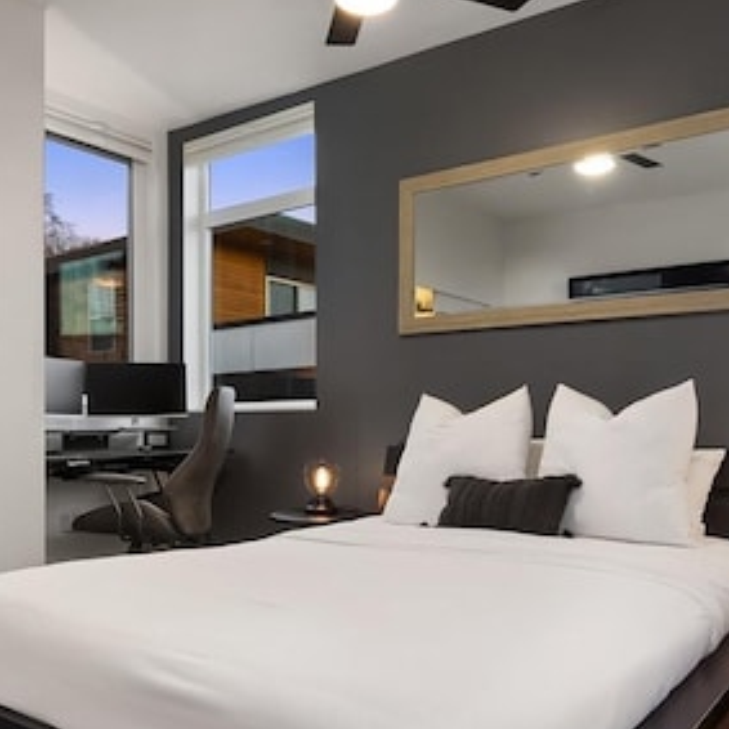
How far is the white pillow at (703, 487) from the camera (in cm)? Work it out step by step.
Endpoints: (716, 448), (693, 534)
Real span ≈ 31.7 cm
Apparent span = √((716 - 693)² + (534 - 448)²) = 89 px
Focal length ≈ 810 px
Depth = focal length × real span / apparent span = 810 × 31.7 / 89 = 288.5 cm
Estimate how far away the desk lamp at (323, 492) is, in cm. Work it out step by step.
Endpoints: (321, 461), (320, 516)
Real span ≈ 27.4 cm
Apparent span = √((321 - 320)² + (516 - 461)²) = 55 px
Depth = focal length × real span / apparent span = 810 × 27.4 / 55 = 403.5 cm
